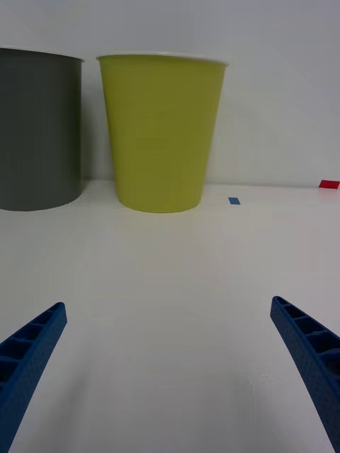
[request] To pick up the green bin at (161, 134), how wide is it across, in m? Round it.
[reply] Somewhere near 0.17 m.
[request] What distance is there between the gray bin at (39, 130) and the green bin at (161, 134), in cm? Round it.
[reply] roughly 18 cm
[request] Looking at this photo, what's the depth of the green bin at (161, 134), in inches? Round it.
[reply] Approximately 16 in.
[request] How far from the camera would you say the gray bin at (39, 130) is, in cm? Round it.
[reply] Around 40 cm.
